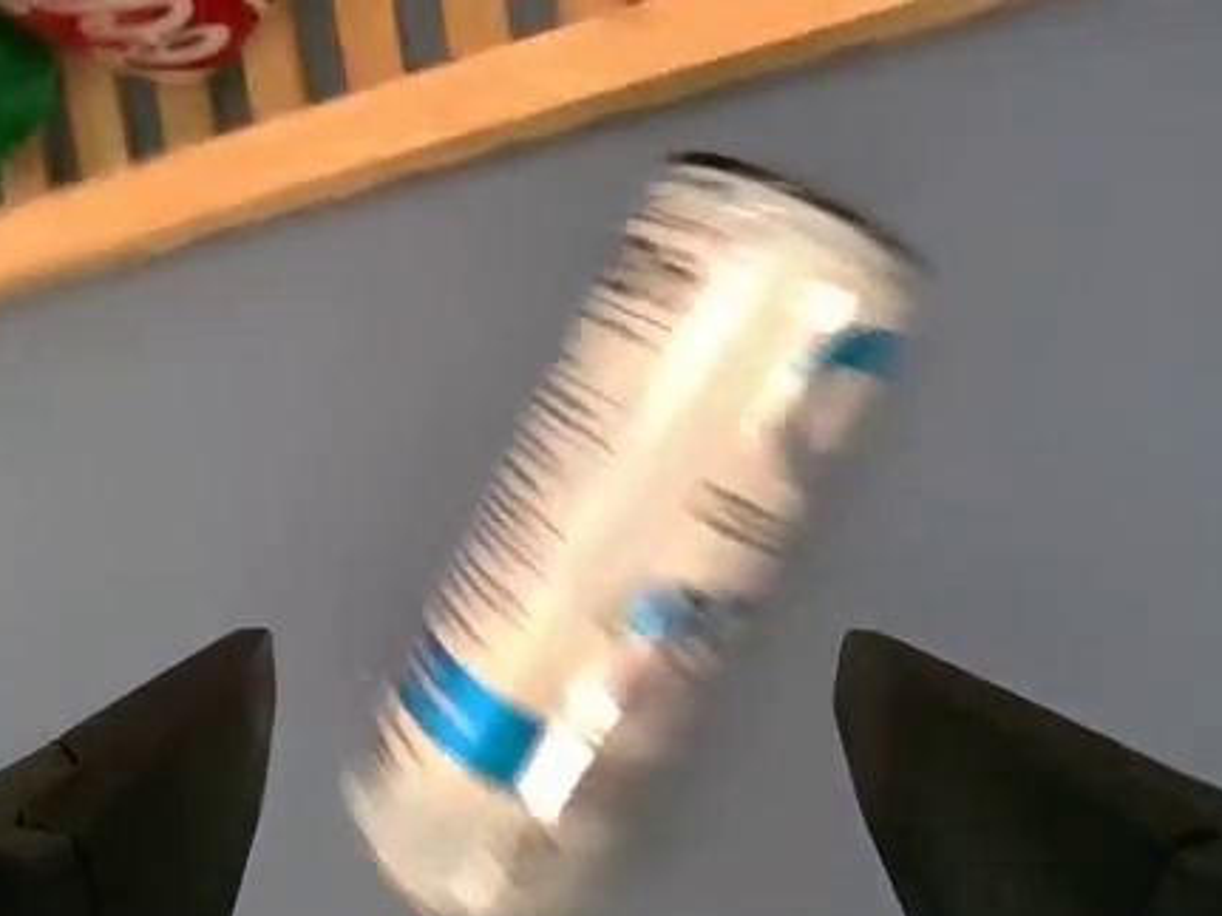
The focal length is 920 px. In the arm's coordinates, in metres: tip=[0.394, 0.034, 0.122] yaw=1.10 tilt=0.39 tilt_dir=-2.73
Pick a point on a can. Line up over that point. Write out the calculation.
Can: pixel (715, 378)
Spot straight below the gripper: (643, 580)
Gap right in the image ≈ 0.012 m
Gap up in the image ≈ 0.038 m
Image right, in the arm's axes = (cos(yaw), sin(yaw)) = (cos(1.10), sin(1.10)) = (0.454, 0.891)
Image up, in the arm's axes = (-sin(yaw), cos(yaw)) = (-0.891, 0.454)
Move = gap right × image right + gap up × image up = 0.012 × (0.454, 0.891) + 0.038 × (-0.891, 0.454) = (-0.028, 0.028) m
Goal = tip + move = (0.394, 0.034) + (-0.028, 0.028) = (0.366, 0.062) m
Length of the move = √((-0.028)² + 0.028²) = 0.040 m
Already lined up (within 0.02 m)? 0.040 ≥ 0.02, so no
